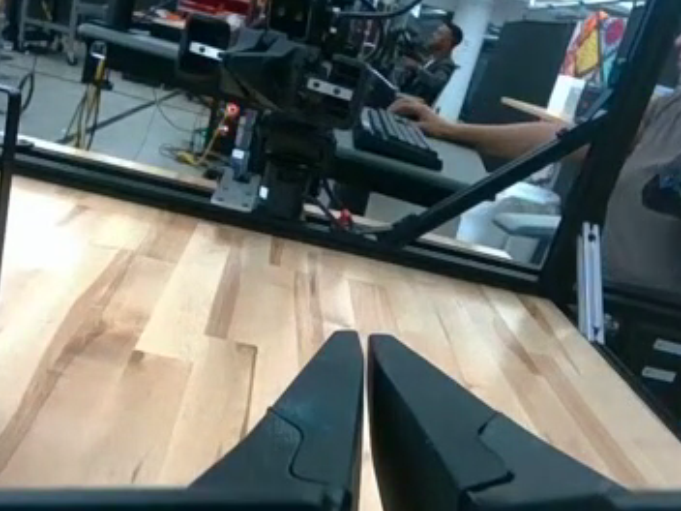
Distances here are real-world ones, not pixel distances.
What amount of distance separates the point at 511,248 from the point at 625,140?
22.2cm

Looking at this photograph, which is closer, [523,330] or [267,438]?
[267,438]

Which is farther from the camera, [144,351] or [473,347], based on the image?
[473,347]

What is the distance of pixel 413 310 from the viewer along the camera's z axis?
0.628m

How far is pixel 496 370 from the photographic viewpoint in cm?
55.8

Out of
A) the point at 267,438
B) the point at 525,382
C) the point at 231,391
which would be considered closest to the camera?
the point at 267,438

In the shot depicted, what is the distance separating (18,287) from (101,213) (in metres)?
0.186

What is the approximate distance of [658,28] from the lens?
0.747m

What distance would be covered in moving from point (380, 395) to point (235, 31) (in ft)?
1.806

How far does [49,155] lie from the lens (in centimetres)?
73.8

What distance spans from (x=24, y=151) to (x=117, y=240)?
245mm

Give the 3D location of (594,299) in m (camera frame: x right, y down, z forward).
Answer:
(0.295, 0.051, 0.746)

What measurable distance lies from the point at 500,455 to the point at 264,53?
0.527m

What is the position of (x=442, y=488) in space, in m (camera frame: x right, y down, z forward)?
(0.010, 0.024, 0.066)

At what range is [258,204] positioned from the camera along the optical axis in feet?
2.499

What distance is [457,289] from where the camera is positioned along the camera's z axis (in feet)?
2.394

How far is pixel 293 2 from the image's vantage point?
1.848 ft

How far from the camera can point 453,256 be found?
794 mm

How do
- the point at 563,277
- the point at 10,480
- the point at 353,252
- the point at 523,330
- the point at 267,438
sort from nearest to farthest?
the point at 267,438, the point at 10,480, the point at 523,330, the point at 353,252, the point at 563,277

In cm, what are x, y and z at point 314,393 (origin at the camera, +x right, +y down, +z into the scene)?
(-0.3, 1.7, 7.9)

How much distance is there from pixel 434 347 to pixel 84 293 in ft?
0.983

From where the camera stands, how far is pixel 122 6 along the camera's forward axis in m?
1.122

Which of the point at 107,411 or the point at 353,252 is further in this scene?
the point at 353,252
